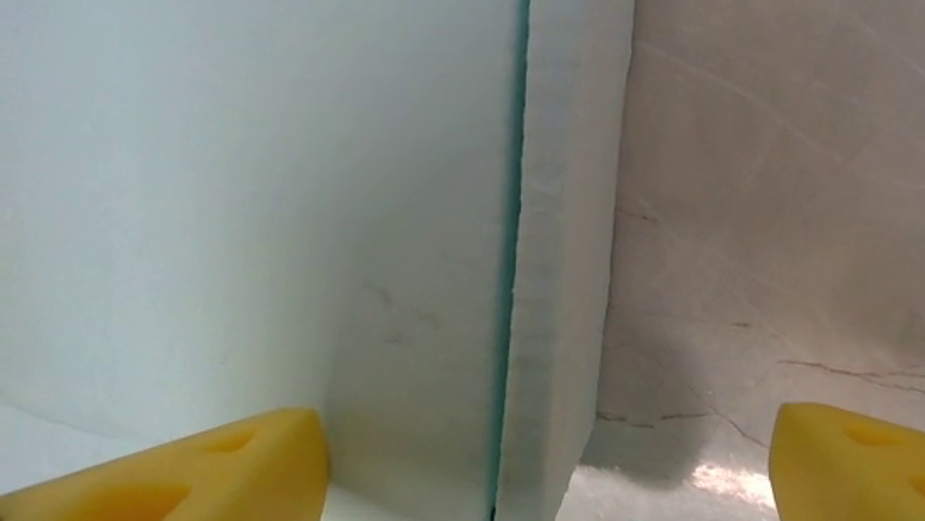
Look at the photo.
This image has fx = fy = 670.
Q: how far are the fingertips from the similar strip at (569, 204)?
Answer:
roughly 3.5 centimeters
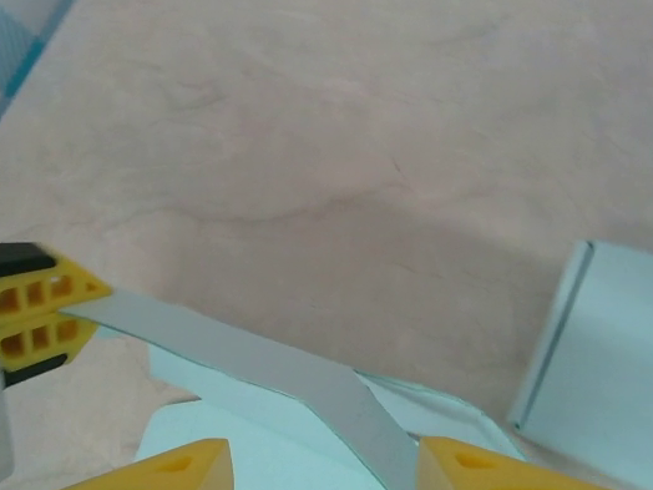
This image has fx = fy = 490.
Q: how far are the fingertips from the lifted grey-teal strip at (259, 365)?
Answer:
roughly 9.4 centimeters
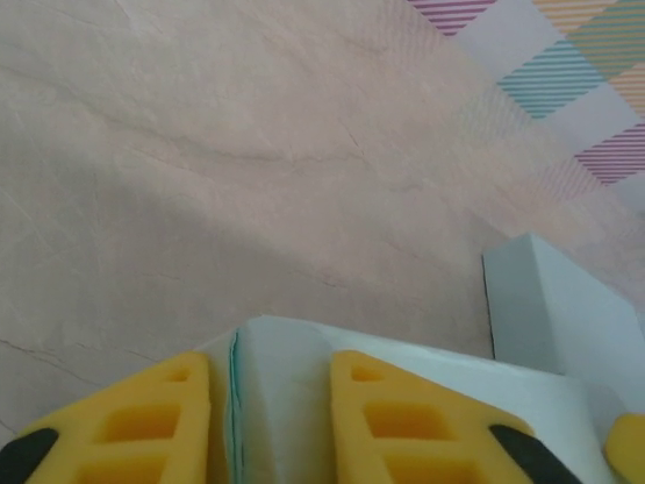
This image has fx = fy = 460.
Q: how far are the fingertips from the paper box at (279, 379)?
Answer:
roughly 1.3 centimeters
